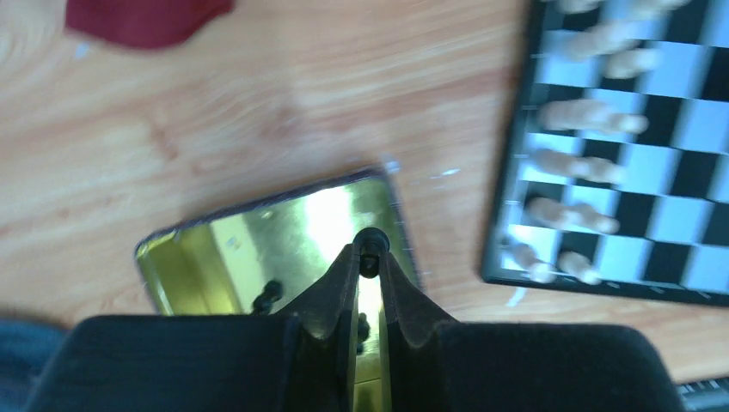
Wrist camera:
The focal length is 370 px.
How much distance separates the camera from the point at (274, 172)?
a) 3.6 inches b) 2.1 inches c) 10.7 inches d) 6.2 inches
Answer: c
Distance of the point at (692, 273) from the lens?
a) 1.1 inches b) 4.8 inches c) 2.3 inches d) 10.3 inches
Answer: d
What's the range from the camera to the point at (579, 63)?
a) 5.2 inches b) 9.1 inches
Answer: b
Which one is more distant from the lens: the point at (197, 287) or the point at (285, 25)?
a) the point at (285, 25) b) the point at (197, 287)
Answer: b
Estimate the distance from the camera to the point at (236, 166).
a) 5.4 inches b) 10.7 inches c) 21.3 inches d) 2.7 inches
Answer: b
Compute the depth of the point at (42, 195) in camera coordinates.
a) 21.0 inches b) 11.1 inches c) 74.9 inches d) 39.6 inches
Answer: b
